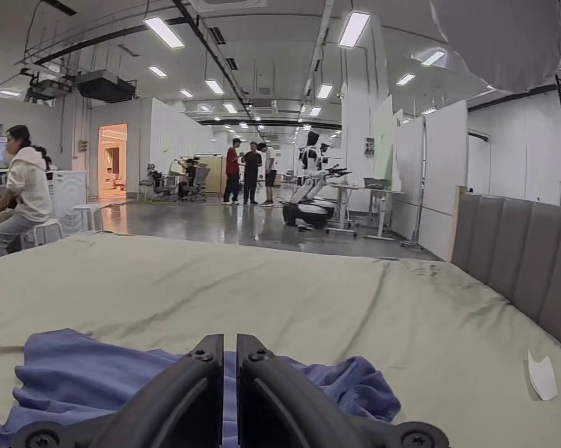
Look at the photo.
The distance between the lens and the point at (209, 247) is 1108 mm.
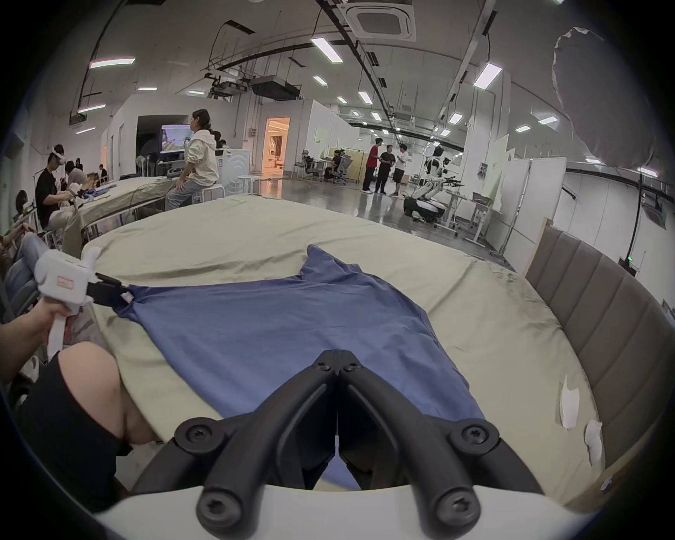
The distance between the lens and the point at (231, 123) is 5601 mm.
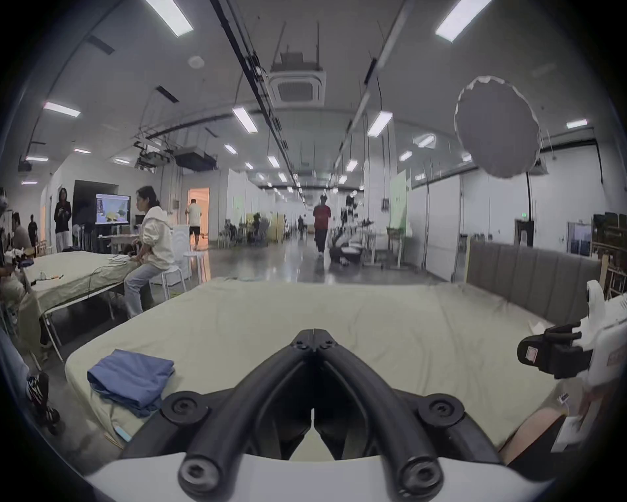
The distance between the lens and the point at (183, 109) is 4305 mm.
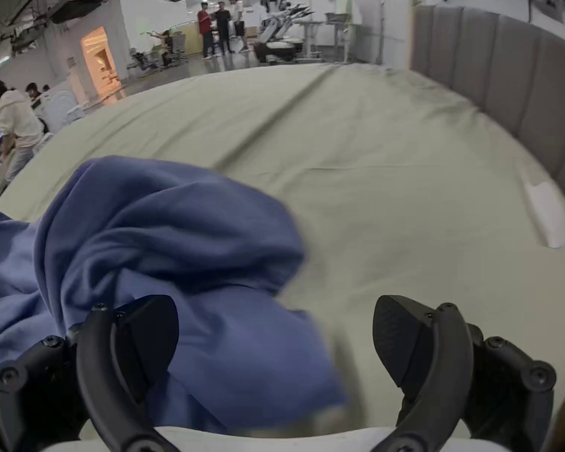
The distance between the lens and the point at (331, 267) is 162 mm.
